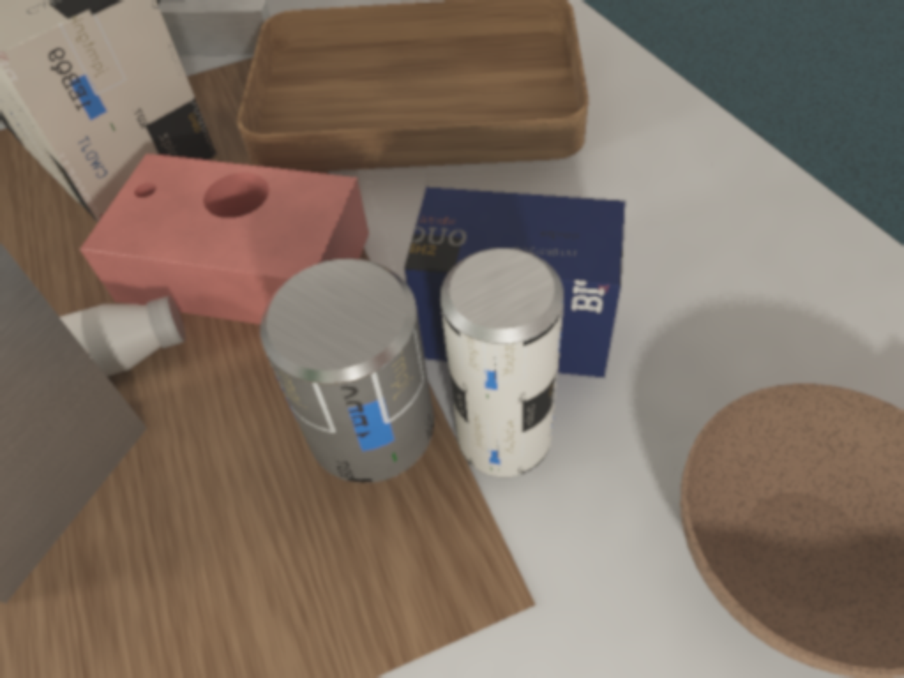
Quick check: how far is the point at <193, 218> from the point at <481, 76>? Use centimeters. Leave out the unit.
28

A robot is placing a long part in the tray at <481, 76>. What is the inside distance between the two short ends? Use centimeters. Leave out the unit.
26

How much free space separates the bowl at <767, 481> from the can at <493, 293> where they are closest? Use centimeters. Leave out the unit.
7

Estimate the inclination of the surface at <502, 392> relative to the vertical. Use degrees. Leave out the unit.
0

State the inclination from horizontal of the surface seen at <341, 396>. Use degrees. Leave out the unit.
90

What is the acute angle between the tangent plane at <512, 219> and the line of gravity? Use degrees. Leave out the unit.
90

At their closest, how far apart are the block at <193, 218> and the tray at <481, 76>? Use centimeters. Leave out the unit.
5

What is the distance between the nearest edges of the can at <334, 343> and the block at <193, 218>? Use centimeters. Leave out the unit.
4

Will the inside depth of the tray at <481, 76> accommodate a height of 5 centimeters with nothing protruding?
Nope.

